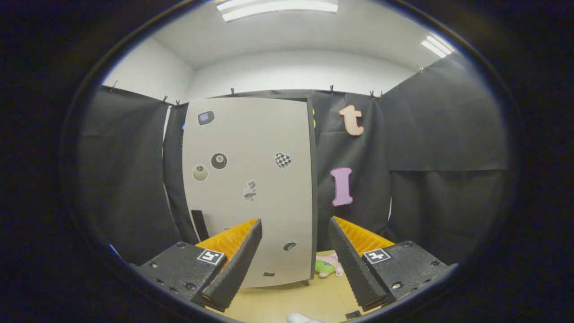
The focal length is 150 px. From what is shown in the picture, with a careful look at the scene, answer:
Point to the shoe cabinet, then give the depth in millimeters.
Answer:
[249, 188], 396 millimeters

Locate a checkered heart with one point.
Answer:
(283, 159)

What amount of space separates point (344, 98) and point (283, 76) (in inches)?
22.87

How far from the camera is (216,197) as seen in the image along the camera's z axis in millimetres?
374

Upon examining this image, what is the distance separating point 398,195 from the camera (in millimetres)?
903

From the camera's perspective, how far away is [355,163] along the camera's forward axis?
3.293ft

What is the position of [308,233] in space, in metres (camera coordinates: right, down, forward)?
(0.053, 0.239, 0.414)

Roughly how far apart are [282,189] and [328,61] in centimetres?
150.8

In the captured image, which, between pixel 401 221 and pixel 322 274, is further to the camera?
pixel 401 221

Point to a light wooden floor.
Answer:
(287,301)

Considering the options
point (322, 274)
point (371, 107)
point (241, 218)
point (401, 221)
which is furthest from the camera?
point (371, 107)

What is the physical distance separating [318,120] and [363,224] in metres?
1.008

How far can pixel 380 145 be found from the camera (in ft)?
3.345

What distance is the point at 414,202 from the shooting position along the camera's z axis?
72.8cm

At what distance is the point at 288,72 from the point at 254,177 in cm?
122.4

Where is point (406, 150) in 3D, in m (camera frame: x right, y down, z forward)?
(0.805, -0.138, 0.790)

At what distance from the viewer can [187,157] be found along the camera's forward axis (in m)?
0.356

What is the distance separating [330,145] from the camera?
3.286 feet

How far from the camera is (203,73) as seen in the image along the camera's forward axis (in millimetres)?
1080

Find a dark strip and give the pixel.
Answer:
(200, 224)

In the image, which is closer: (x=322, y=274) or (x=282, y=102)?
(x=282, y=102)
